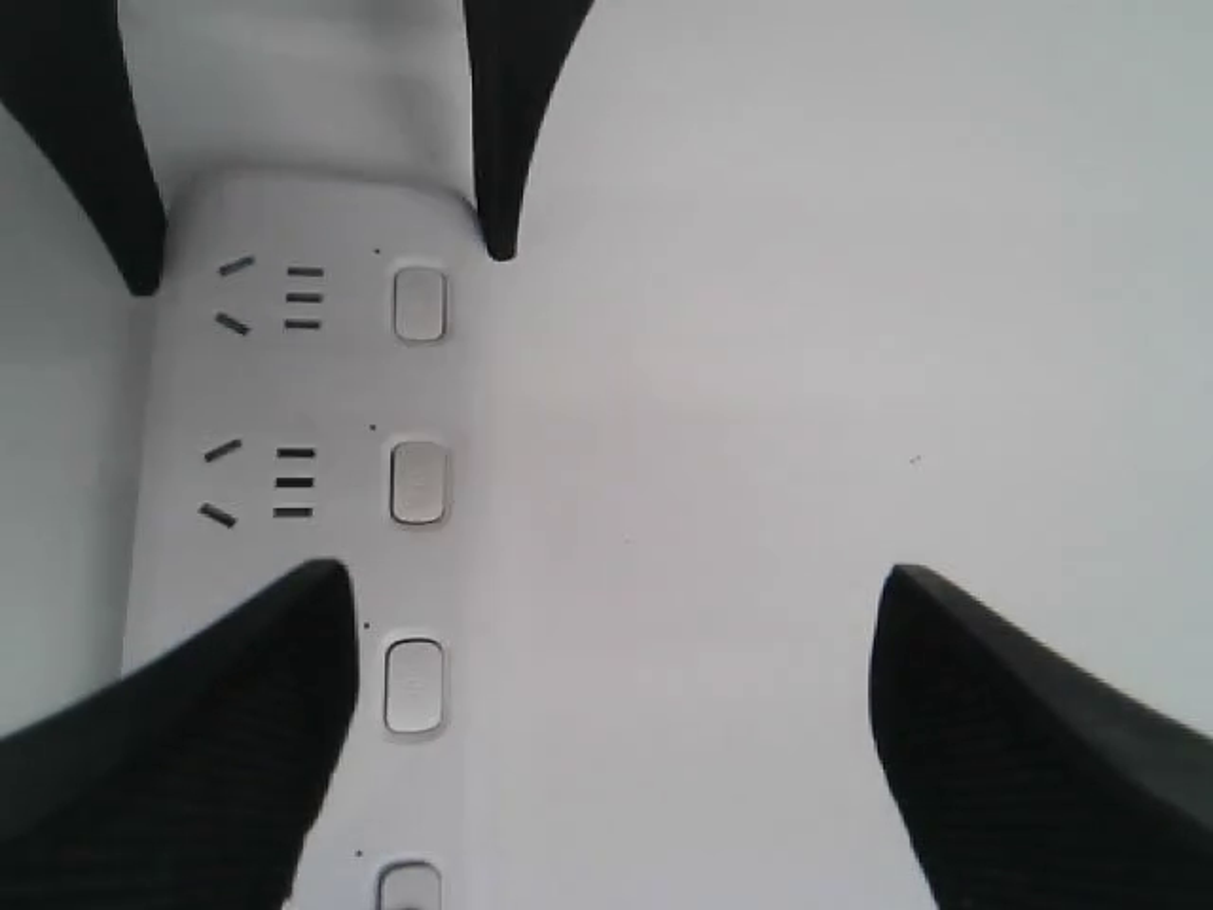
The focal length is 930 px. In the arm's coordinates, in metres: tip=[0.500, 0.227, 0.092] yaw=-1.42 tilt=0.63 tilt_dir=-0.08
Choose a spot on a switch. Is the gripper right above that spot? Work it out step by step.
Switch: at (414, 662)
Spot straight below the gripper: (524, 670)
Error right in the image ≈ -0.025 m
Error up in the image ≈ 0.002 m
Image right, in the arm's axes = (cos(yaw), sin(yaw)) = (cos(-1.42), sin(-1.42)) = (0.150, -0.989)
Image up, in the arm's axes = (-sin(yaw), cos(yaw)) = (0.989, 0.150)
Move = error right × image right + error up × image up = -0.025 × (0.150, -0.989) + 0.002 × (0.989, 0.150) = (-0.002, 0.025) m
Goal = tip + move = (0.500, 0.227) + (-0.002, 0.025) = (0.498, 0.252) m
Distance to move = √((-0.002)² + 0.025²) = 0.025 m
Lined up (within 0.02 m)? 0.025 ≥ 0.02, so no
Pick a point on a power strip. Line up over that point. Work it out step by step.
Power strip: at (309, 421)
Spot straight below the gripper: (524, 670)
Error right in the image ≈ -0.051 m
Error up in the image ≈ 0.052 m
Image right, in the arm's axes = (cos(yaw), sin(yaw)) = (cos(-1.42), sin(-1.42)) = (0.150, -0.989)
Image up, in the arm's axes = (-sin(yaw), cos(yaw)) = (0.989, 0.150)
Move = error right × image right + error up × image up = -0.051 × (0.150, -0.989) + 0.052 × (0.989, 0.150) = (0.044, 0.058) m
Goal = tip + move = (0.500, 0.227) + (0.044, 0.058) = (0.544, 0.285) m
Distance to move = √(0.044² + 0.058²) = 0.073 m
Lined up to begin with (within 0.02 m)? 0.073 ≥ 0.02, so no
